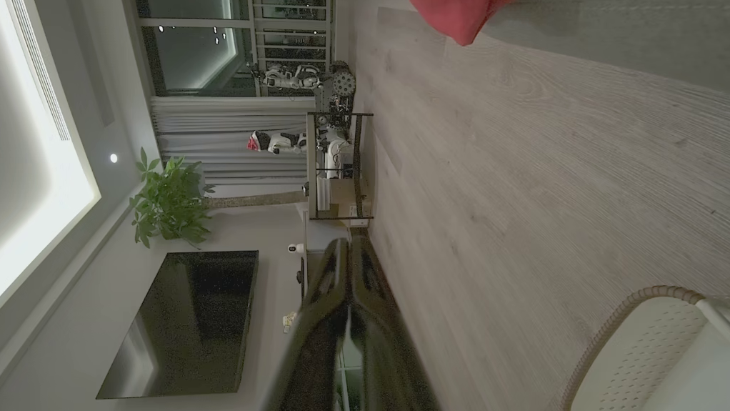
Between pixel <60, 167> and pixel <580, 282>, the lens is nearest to pixel <580, 282>.
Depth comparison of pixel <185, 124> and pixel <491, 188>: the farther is pixel <185, 124>.
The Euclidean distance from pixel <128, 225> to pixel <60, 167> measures 0.78 meters.
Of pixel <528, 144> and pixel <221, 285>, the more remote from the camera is pixel <221, 285>.
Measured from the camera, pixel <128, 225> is 3.40 meters away.
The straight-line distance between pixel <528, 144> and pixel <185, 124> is 3.88 meters.
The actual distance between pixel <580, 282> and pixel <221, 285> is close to 2.51 meters.
